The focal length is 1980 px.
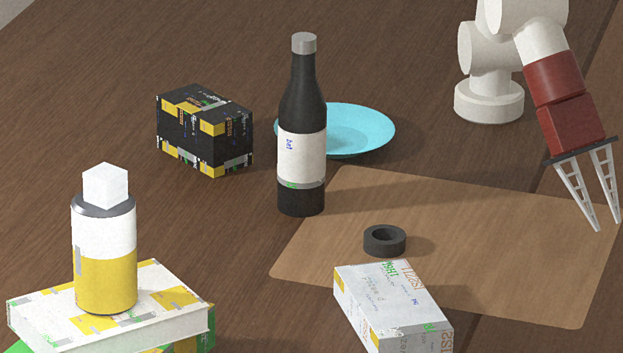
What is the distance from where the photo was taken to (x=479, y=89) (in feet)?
8.92

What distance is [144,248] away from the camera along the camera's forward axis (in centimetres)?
238.6

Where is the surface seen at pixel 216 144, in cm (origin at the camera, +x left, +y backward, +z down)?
(12.2, -253.7, -4.1)

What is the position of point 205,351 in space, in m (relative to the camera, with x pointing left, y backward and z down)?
(0.115, -2.147, 0.189)

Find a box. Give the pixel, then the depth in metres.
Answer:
(391,308), 2.197 metres

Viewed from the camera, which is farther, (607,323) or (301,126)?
(607,323)

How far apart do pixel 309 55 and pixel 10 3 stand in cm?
250.2

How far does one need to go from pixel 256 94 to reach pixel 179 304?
0.76 metres

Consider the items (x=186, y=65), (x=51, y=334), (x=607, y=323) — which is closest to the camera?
(x=51, y=334)

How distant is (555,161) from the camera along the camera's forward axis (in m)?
2.26

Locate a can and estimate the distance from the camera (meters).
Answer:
[104,256], 2.017 meters

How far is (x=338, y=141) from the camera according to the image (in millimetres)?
2653

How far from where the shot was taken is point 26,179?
100.20 inches

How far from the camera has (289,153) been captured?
2.43m

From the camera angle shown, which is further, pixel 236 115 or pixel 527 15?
pixel 236 115

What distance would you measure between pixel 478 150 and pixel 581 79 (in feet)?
1.27

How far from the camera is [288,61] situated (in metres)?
2.90

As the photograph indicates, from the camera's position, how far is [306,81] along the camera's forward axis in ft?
7.87

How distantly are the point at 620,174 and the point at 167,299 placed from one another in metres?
2.39
